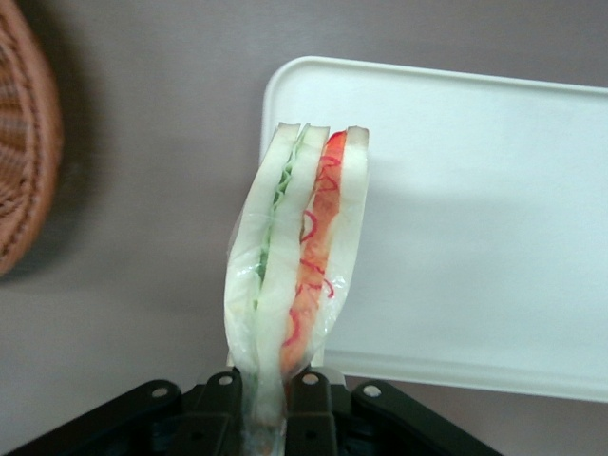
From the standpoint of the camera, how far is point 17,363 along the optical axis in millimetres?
363

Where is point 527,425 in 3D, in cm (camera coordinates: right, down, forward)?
(21.8, 18.9, 36.1)

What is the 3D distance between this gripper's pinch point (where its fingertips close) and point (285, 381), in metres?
0.044

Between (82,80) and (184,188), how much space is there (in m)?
0.110

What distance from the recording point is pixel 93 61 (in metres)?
0.275

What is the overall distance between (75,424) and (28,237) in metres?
0.219

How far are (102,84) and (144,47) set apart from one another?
4.4cm

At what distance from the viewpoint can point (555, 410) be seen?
1.163ft

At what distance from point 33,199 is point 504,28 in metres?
0.351

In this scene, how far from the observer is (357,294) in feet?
1.066

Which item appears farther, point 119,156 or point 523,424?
point 523,424

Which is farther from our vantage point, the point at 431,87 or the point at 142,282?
the point at 142,282

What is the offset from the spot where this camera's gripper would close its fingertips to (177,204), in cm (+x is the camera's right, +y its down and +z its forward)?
(-9.6, -7.6, 14.5)

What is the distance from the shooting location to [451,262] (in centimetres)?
31.2

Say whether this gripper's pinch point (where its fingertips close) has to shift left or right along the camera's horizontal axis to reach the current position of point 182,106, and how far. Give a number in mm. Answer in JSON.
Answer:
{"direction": "left", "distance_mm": 84}

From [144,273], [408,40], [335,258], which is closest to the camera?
[335,258]

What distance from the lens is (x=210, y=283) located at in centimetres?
33.0

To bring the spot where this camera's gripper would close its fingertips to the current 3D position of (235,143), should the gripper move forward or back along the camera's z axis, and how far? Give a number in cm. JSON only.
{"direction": "forward", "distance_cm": 12.9}

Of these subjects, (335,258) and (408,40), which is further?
(408,40)

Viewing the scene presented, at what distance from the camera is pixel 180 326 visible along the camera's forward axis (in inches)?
13.54

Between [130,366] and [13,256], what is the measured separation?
6.01 inches

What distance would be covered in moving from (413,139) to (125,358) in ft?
1.089

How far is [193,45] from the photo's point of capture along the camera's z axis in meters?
0.272

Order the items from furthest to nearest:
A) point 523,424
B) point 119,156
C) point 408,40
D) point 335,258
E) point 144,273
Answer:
point 523,424
point 144,273
point 119,156
point 408,40
point 335,258

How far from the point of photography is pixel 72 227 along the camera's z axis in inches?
12.45

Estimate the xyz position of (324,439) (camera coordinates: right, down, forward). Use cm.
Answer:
(0.4, 4.7, 8.4)

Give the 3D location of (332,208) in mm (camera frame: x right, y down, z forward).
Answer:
(10, -9, 135)
